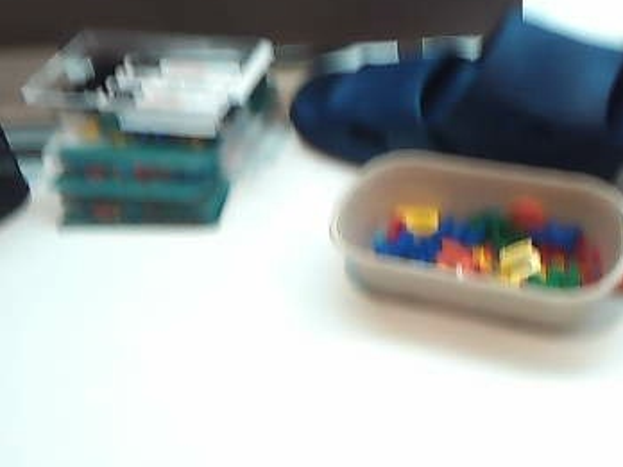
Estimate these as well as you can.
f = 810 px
What's the z-distance of the spot at pixel <101, 204> from the camera? Don't use digits. Sixty-four centimetres
What's the camera depth reading for the spot at pixel <43, 305>? Don't use digits. Fifty-eight centimetres
Range to the spot at pixel <366, 163>? Don't use digits. Sixty-four centimetres
Checking: how far is the spot at pixel <307, 446> from my camera right now? Don't use digits. Forty-six centimetres
Find the depth of the spot at pixel <577, 6>. Don't use digits. Eighty-two centimetres
At what distance from the camera does the spot at pixel <294, 435> appear? Don't use digits. Forty-seven centimetres
Let me know the depth of the spot at pixel <317, 390>. Don't use digits. Forty-nine centimetres
Any idea how far the spot at pixel <317, 390> is from the spot at pixel <294, 435>? Don't use digits. Three centimetres
